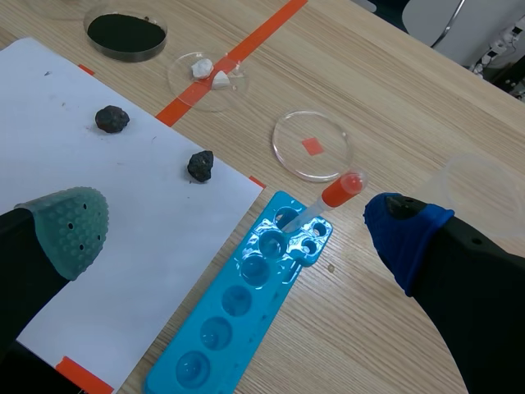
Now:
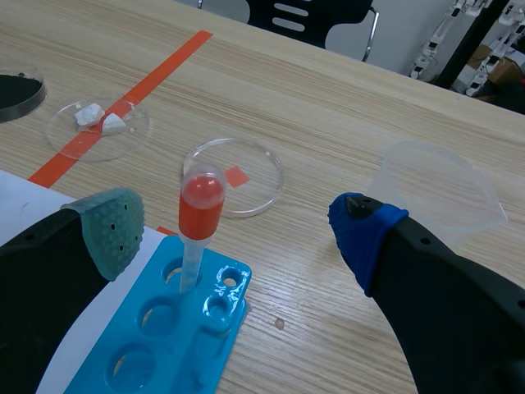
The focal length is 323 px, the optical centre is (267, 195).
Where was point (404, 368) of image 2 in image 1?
[415, 321]
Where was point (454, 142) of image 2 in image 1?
[505, 152]
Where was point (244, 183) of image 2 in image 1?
[319, 153]
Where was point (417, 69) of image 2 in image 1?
[490, 54]
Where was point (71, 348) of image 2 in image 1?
[188, 251]
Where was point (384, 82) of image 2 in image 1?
[456, 80]
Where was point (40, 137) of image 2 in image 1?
[162, 81]
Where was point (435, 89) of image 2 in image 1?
[502, 94]
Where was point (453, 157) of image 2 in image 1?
[501, 174]
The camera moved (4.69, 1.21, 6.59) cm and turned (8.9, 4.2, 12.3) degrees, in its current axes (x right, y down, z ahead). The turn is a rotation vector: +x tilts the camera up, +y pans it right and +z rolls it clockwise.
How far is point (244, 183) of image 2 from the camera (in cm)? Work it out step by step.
Same point in image 1: (319, 153)
Lens distortion: small
Without the rotation = (319, 153) rotated by (-8.9, -4.2, -12.3) degrees = (290, 196)
Parallax in x = 290 - 244 = 46 px
Pixels from centre = 290 - 267 = 23 px
Depth = (focal length * move right - pixels from centre * move ahead) / parallax = (323 * 4.69 - 23 * 6.59) / 46 = (1514.87 - 151.57) / 46 = 1363.3 / 46 = 29.6 cm
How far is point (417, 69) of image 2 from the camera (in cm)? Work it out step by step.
Same point in image 1: (490, 54)
Lens distortion: small
Without the rotation = (490, 54) rotated by (-8.9, -4.2, -12.3) degrees = (419, 78)
Parallax in y = 78 - 69 = 9 px, too small to triangulate
Depth ≈ 155.7 cm
